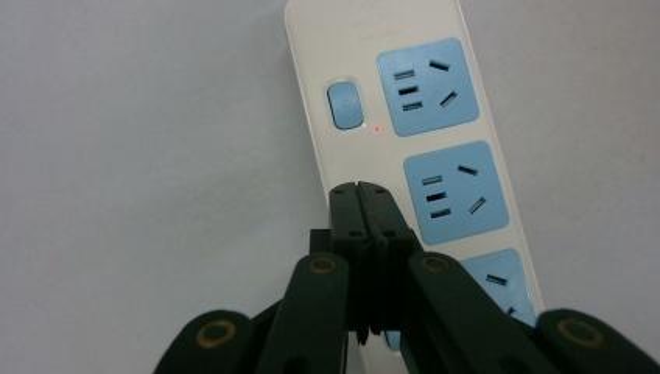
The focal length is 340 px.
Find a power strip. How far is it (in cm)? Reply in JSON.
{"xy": [399, 120], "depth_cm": 13.0}
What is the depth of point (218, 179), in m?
0.15
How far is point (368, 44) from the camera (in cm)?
13.1
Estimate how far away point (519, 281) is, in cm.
13.1
